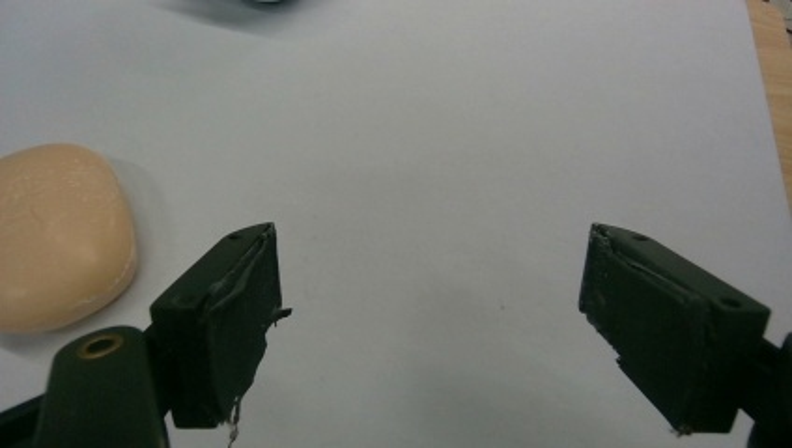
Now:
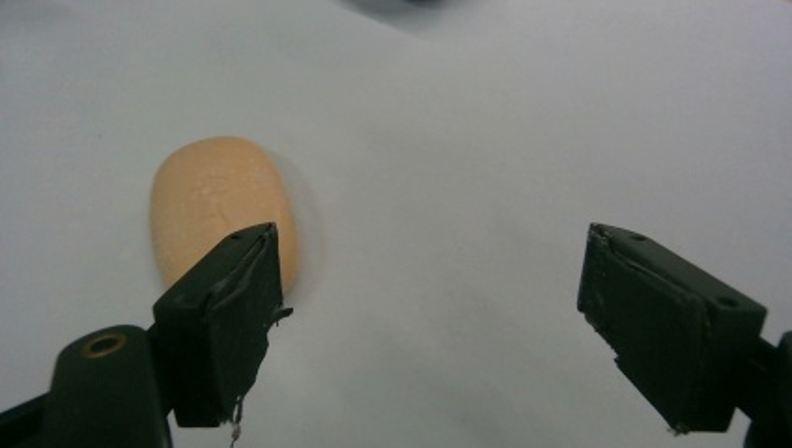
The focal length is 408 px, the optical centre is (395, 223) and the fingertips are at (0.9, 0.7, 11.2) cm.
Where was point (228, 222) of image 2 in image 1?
[41, 221]
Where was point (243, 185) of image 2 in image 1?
[64, 186]
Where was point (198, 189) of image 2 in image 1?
[9, 194]
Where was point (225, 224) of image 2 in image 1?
[37, 224]
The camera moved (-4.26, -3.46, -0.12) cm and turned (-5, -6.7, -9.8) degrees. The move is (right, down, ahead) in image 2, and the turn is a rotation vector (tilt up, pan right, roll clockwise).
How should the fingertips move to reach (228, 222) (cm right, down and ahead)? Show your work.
Same point in image 1: (41, 221)
Lens distortion: small
Without the rotation = (41, 221) rotated by (5, 6.7, 9.8) degrees = (122, 135)
Disparity in x = 122 - 228 = -106 px
Pixels from centre = 122 - 395 = -273 px
Depth = (focal length × move right - pixels from centre × move ahead) / disparity = (408 × (-4.26) - (-273) × (-0.12)) / (-106) = (-1738.08 - 32.76) / (-106) = -1770.84 / (-106) = 16.7 cm
Right of the camera = (x - centre x) × depth / focal length = (228 - 395) × 16.7 / 408 = -6.8 cm
Down from the camera = (y - centre y) × depth / focal length = (222 - 223) × 16.7 / 408 = 0.0 cm
Offset = (right, down, depth) - fingertips = (-6.8, 0.0, 16.7) - (0.9, 0.7, 11.2) = (-7.7, -0.7, 5.5) cm
Between the fingers? no
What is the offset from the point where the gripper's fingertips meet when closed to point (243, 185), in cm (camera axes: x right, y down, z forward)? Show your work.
Same point in image 1: (64, 186)
Lens distortion: small
Without the rotation = (64, 186) rotated by (5, 6.7, 9.8) degrees = (145, 106)
Disparity in x = 145 - 243 = -98 px
Pixels from centre = 145 - 395 = -250 px
Depth = (focal length × move right - pixels from centre × move ahead) / disparity = (408 × (-4.26) - (-250) × (-0.12)) / (-98) = (-1738.08 - 30) / (-98) = -1768.08 / (-98) = 18.0 cm
Right of the camera = (x - centre x) × depth / focal length = (243 - 395) × 18.0 / 408 = -6.7 cm
Down from the camera = (y - centre y) × depth / focal length = (185 - 223) × 18.0 / 408 = -1.7 cm
Offset = (right, down, depth) - fingertips = (-6.7, -1.7, 18.0) - (0.9, 0.7, 11.2) = (-7.6, -2.4, 6.8) cm
Between the fingers? no
